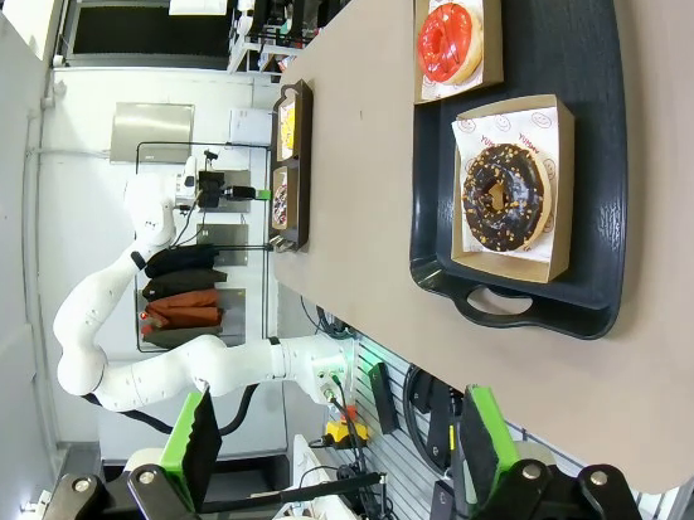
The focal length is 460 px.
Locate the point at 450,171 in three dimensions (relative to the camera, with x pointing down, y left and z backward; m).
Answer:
(-0.098, -0.115, -0.494)

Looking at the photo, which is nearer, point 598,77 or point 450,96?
point 598,77

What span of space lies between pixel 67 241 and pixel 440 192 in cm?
446.9

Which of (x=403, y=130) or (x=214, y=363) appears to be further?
(x=214, y=363)

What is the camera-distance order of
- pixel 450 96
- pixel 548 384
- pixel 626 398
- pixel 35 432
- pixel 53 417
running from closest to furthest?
pixel 626 398, pixel 548 384, pixel 450 96, pixel 35 432, pixel 53 417

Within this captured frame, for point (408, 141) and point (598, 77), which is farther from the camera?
point (408, 141)

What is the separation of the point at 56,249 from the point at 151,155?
53.65 inches

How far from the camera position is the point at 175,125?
417.1 centimetres

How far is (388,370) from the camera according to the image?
37.55 inches

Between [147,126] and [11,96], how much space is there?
1441 mm

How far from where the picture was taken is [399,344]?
0.62 m

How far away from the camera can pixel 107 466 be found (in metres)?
4.27

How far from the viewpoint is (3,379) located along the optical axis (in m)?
2.86

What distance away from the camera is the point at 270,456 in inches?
187.79

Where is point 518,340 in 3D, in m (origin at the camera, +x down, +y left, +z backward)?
(0.075, -0.161, -0.406)

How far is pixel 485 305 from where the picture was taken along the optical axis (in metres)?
0.43

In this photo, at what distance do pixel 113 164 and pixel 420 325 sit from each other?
4314 millimetres

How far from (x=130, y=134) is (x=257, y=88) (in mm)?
1361

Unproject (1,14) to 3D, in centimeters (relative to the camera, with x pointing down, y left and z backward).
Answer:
(-186.4, 253.7, -233.7)

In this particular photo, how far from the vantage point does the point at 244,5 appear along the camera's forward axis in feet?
9.44

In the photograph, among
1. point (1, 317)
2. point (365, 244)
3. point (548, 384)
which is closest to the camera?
point (548, 384)

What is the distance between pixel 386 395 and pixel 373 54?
67.3 centimetres

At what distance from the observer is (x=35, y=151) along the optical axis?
11.827ft
